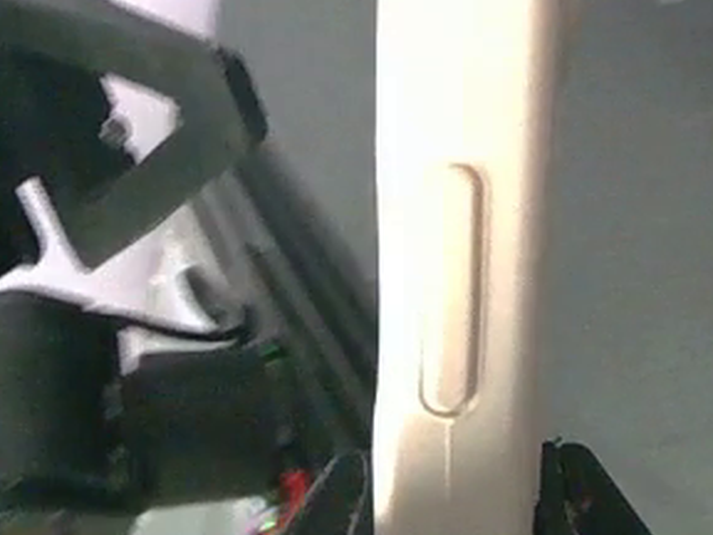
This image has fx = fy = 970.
> does point (85, 511) sit further than 80 cm away from the lens
Answer yes or no.
No.
> At what distance from the camera does point (409, 330) appear?
Approx. 6.7 cm.
> So how far is point (469, 330) from point (122, 159)?
Approx. 14.6 cm.
